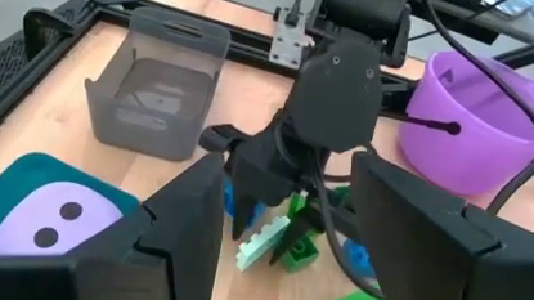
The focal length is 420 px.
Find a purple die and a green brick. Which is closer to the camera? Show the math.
Purple die: pixel (64, 211), depth ≈ 32.7 cm
Green brick: pixel (301, 255), depth ≈ 42.6 cm
Compare the depths: 32.7 < 42.6
Answer: purple die
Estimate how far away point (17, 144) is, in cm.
45.6
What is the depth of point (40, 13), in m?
0.583
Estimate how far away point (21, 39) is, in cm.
97.8
